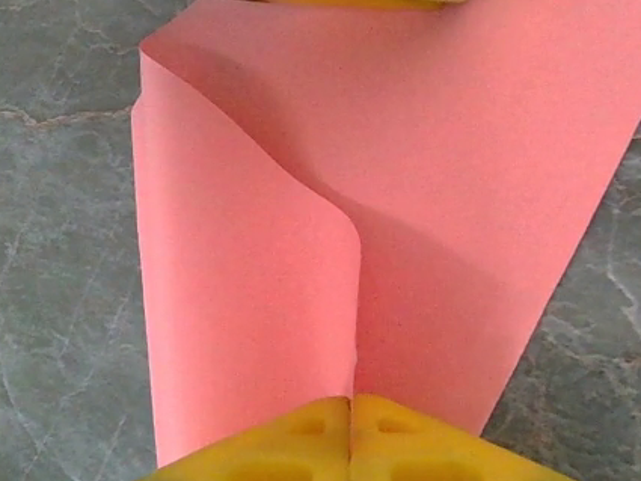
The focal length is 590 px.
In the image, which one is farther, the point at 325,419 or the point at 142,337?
the point at 142,337

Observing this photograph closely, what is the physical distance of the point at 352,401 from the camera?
0.088m

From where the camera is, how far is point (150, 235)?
0.122 meters

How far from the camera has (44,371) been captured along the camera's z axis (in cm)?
12.3

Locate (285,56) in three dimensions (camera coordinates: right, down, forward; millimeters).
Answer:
(-7, -38, 121)

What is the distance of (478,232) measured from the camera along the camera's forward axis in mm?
98

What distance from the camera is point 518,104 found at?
100 mm

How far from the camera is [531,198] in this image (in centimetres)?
9.7

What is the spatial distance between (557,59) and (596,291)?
0.041 metres

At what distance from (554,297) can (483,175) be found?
0.023 m

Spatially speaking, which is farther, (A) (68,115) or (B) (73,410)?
(A) (68,115)

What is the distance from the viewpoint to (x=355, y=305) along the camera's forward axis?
103 millimetres

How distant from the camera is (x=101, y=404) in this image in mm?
117

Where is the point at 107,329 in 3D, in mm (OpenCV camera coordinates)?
(-42, 18, 121)

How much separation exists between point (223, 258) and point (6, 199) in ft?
0.204

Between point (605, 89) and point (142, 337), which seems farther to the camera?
point (142, 337)

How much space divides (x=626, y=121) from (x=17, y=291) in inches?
4.97

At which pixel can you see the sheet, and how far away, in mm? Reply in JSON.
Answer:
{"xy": [499, 148], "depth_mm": 100}
